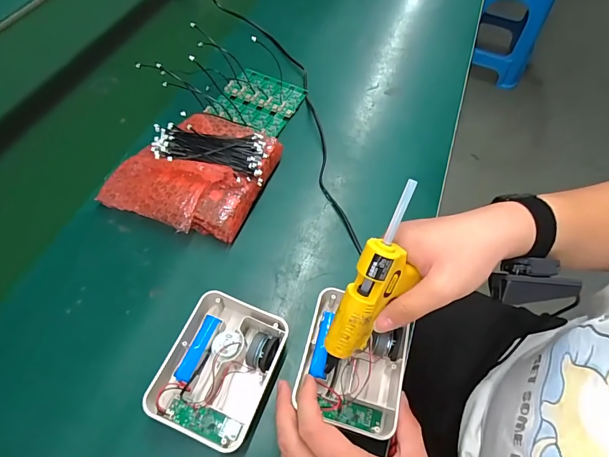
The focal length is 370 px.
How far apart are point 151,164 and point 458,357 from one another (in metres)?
0.491

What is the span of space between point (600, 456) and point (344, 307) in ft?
0.679

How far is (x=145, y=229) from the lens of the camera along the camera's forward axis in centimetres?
46.5

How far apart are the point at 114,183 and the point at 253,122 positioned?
219mm

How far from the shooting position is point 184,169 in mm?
458

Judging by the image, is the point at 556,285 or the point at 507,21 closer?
the point at 556,285

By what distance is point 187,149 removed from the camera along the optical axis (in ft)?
1.552

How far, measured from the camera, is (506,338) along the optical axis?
50.7cm

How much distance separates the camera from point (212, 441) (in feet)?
1.109

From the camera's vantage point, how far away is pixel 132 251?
0.454 m

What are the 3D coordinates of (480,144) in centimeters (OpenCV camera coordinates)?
(91.5, -43.8, 194.9)

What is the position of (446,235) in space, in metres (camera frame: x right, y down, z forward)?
(0.126, 0.006, 0.333)

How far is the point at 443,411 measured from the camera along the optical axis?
0.535 meters

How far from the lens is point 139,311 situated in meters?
0.422

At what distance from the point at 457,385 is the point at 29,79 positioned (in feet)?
4.268

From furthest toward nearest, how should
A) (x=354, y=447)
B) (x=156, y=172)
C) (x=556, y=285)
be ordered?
(x=156, y=172) → (x=556, y=285) → (x=354, y=447)

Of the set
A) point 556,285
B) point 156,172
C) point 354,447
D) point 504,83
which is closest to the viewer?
point 354,447

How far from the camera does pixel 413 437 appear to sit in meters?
0.334

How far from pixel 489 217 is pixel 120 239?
0.418m

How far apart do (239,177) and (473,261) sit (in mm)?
285

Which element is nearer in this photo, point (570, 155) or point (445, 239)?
point (445, 239)

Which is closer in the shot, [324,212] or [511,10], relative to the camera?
[324,212]

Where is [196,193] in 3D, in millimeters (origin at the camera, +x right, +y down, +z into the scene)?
(-134, -44, 457)
